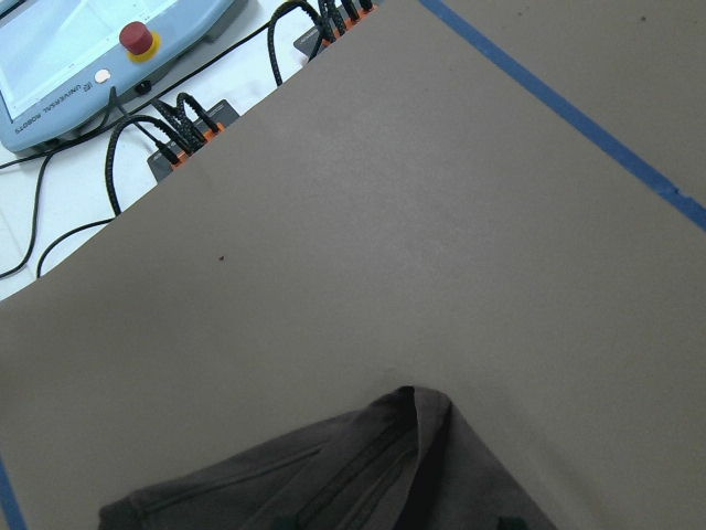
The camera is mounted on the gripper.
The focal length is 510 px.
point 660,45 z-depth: 30 cm
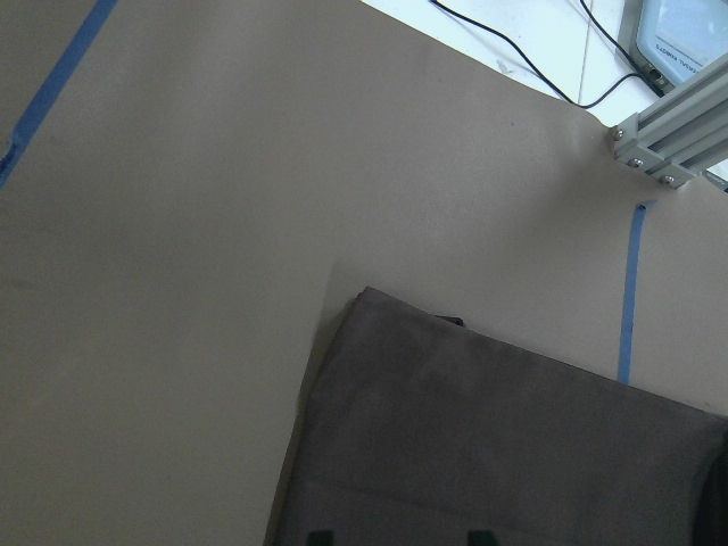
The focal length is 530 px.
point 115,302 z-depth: 27 cm
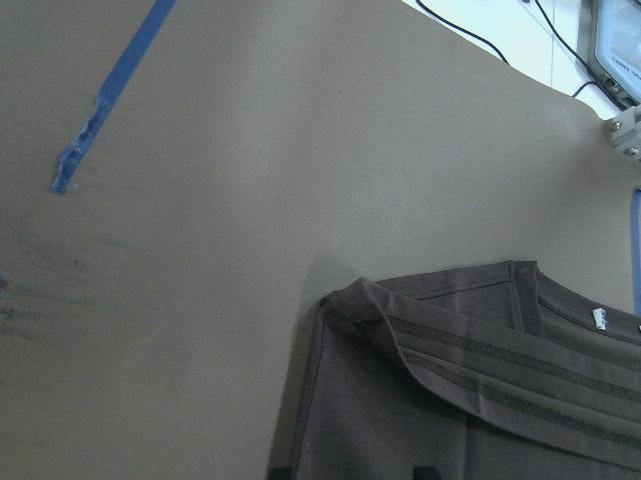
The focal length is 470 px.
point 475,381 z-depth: 28 cm
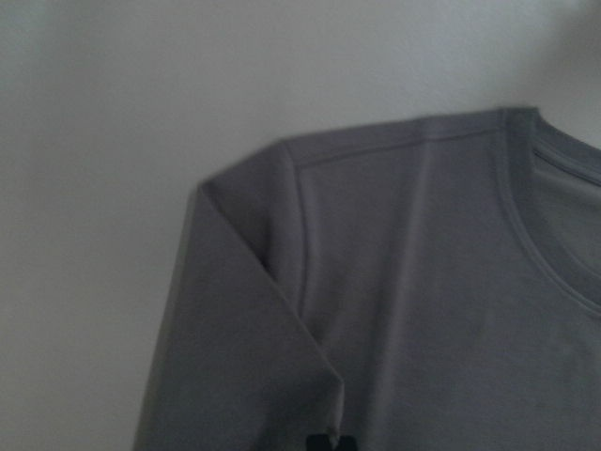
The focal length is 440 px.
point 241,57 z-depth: 24 cm
